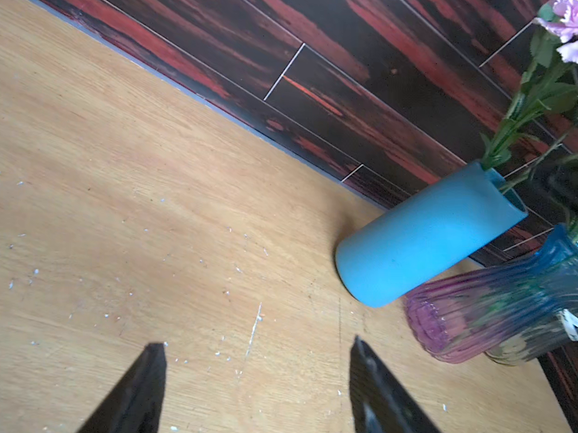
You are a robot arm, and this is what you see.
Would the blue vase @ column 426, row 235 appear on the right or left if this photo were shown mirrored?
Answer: left
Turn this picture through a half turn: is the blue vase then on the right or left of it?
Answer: left
